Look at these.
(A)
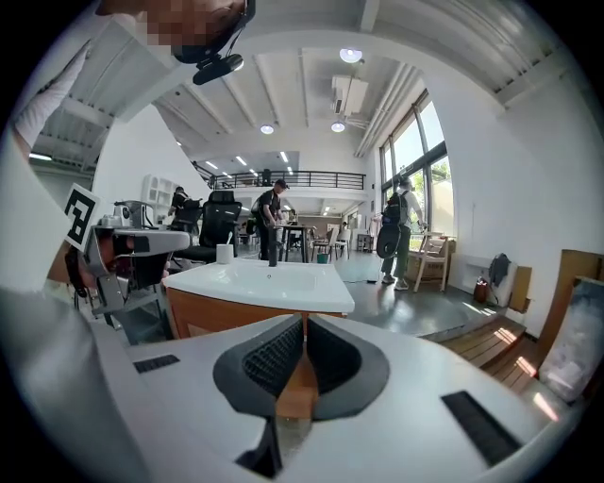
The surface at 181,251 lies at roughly 1.13m from the camera.
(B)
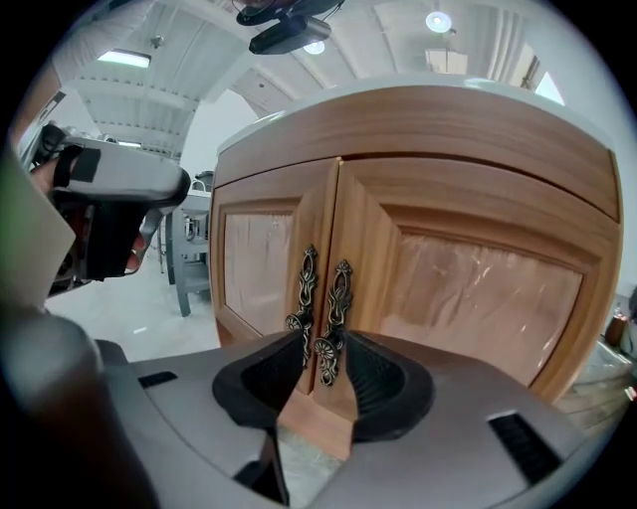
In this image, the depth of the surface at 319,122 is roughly 0.13m.
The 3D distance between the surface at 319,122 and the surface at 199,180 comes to 2.77m.
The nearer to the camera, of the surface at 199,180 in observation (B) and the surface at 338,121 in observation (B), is the surface at 338,121 in observation (B).
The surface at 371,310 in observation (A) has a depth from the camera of 1.21m.
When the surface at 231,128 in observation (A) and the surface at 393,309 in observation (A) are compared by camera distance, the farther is the surface at 231,128 in observation (A).
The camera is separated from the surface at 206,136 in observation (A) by 5.81m.
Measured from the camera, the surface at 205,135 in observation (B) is 1.85m away.
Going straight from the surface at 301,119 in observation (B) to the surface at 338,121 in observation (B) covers 0.05m.
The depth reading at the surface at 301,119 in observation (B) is 0.14m.
